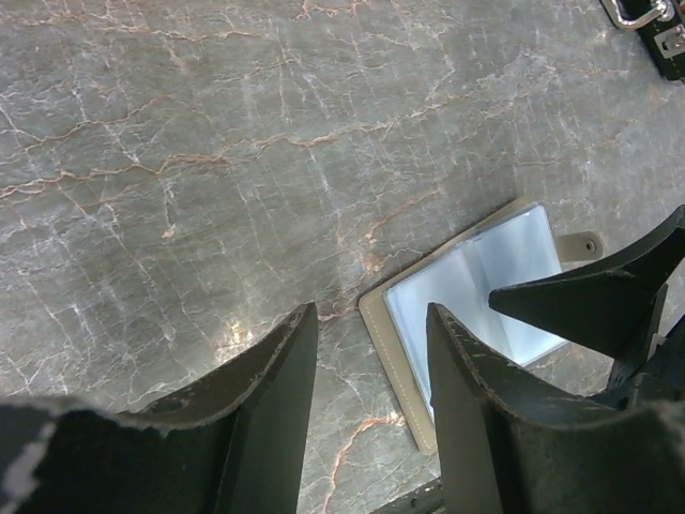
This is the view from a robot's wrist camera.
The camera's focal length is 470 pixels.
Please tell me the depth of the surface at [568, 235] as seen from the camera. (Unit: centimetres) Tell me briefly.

The surface at [568, 235] lies at roughly 33.3 centimetres from the camera.

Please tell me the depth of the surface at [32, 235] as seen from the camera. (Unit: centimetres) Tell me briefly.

The surface at [32, 235] lies at roughly 17.8 centimetres from the camera.

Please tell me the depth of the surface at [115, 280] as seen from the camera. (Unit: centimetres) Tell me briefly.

The surface at [115, 280] lies at roughly 19.2 centimetres from the camera.

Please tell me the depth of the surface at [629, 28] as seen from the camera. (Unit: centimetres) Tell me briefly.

The surface at [629, 28] lies at roughly 40.2 centimetres from the camera.

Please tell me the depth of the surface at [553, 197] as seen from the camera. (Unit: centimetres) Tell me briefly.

The surface at [553, 197] lies at roughly 34.7 centimetres from the camera.

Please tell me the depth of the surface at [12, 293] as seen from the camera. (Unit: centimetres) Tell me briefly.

The surface at [12, 293] lies at roughly 17.5 centimetres from the camera.

